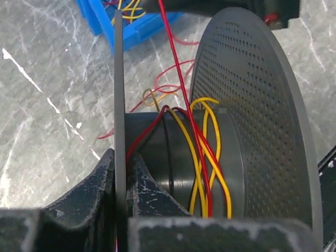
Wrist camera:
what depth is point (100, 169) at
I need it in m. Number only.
0.112
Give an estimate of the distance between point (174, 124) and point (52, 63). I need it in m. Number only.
0.331
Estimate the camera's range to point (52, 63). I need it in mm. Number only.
441
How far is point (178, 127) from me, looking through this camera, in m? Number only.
0.174
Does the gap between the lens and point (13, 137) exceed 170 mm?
yep
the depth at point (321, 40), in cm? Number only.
47.6
